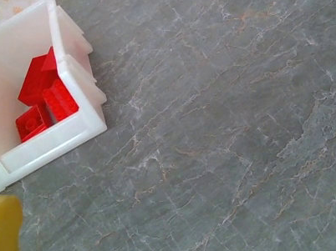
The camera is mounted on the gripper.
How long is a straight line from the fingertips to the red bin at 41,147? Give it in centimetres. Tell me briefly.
approx 26.3 cm
